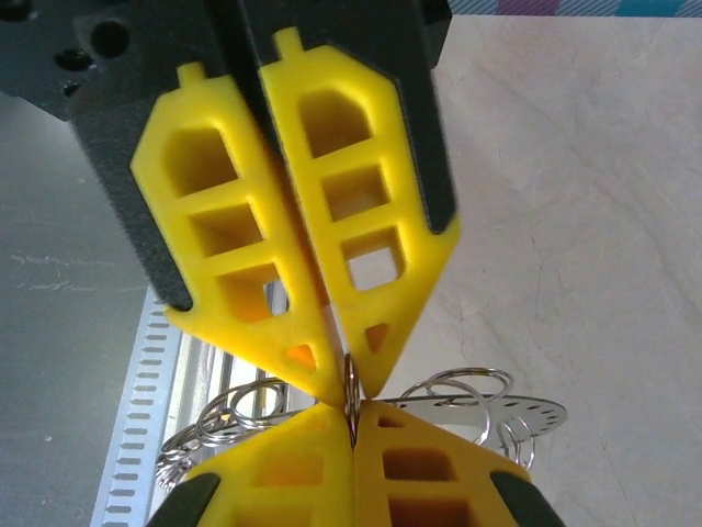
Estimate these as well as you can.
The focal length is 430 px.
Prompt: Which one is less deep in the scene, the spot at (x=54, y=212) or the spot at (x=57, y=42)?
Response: The spot at (x=57, y=42).

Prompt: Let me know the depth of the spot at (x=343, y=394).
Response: 82 millimetres.

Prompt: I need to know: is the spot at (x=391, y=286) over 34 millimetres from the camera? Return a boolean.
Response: True

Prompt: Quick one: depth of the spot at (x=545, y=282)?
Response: 401 millimetres.

